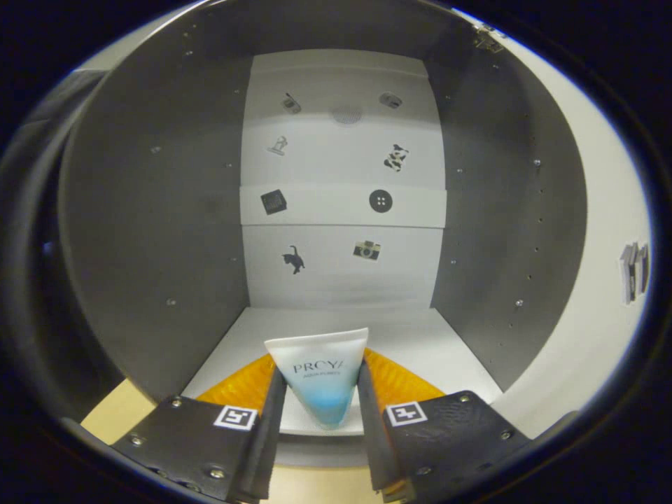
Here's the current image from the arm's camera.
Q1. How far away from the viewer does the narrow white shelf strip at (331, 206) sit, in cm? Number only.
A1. 36.0

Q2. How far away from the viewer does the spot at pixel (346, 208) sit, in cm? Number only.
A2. 36.2

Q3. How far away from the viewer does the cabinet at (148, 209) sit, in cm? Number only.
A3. 14.3

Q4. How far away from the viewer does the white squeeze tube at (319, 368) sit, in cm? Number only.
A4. 10.6

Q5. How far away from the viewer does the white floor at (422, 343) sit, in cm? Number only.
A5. 26.3

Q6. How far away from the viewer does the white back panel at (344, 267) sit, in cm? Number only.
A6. 38.0

